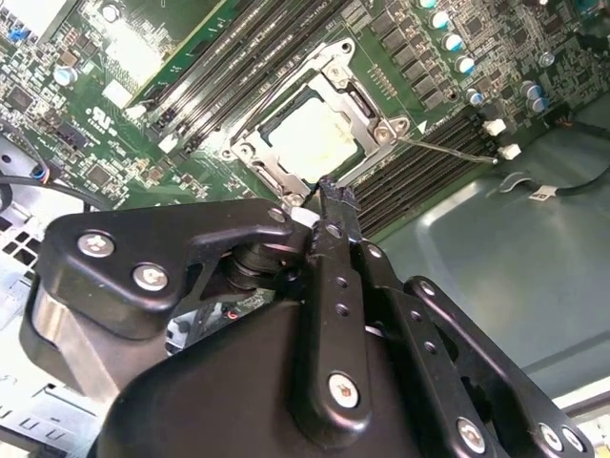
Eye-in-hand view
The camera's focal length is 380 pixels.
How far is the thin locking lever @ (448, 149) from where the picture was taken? 23.5 cm.
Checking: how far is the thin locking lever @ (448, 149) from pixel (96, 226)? 21.3 cm.
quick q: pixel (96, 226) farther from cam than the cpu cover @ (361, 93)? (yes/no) No.
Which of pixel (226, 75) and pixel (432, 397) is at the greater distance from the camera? Pixel (226, 75).
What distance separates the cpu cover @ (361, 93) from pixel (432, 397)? 18.3 cm.
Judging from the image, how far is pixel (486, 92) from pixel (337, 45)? 9.1 cm.
